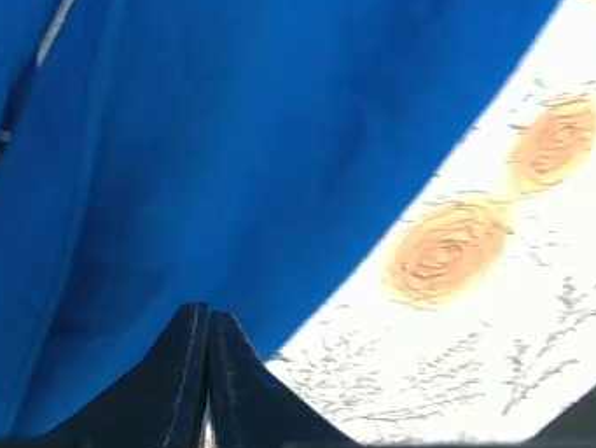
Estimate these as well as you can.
- Who's closer to the camera, pixel (584, 401) or pixel (208, 231)?
- Pixel (208, 231).
